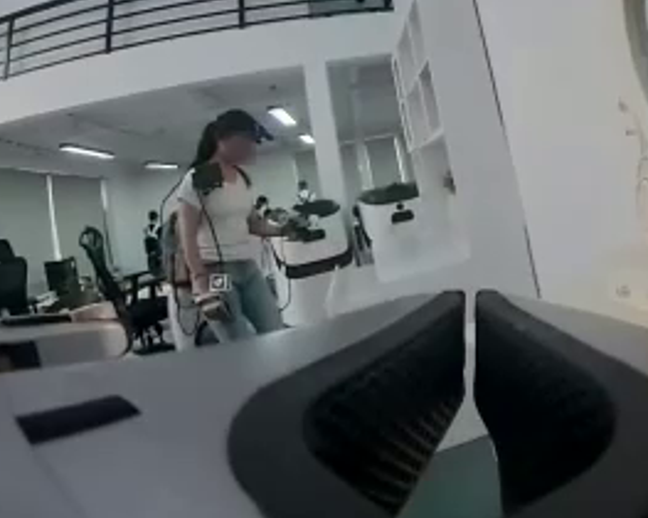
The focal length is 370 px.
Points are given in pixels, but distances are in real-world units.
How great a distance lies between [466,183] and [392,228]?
52.92 inches

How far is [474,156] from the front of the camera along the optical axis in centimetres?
128.7

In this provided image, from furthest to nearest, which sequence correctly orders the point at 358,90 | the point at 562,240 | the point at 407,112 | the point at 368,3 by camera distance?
the point at 358,90, the point at 368,3, the point at 407,112, the point at 562,240

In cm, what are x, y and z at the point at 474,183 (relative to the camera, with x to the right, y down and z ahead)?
(54.8, -26.1, 130.8)

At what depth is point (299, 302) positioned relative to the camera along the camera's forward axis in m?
2.785

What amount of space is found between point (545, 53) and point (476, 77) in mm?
459

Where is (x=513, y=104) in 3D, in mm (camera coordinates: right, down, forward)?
(645, -516, 1108)

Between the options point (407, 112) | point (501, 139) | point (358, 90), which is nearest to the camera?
point (501, 139)

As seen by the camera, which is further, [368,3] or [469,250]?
[368,3]

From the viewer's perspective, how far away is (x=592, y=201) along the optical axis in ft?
2.638

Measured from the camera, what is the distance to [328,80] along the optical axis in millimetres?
3248

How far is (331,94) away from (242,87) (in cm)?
104.1

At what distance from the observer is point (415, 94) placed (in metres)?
1.805

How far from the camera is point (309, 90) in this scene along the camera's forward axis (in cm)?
326.5

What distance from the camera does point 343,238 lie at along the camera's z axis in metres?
2.797

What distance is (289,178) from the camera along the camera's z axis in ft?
16.920

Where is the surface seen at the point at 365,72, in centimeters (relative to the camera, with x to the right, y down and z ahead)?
(33.3, -183.6, 349.0)

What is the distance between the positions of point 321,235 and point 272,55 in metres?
1.822

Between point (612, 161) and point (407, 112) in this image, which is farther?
point (407, 112)

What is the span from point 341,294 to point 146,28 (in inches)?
141.78

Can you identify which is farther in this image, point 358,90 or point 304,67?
point 358,90

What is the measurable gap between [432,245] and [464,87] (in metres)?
0.812

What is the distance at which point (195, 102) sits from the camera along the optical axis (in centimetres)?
403.4
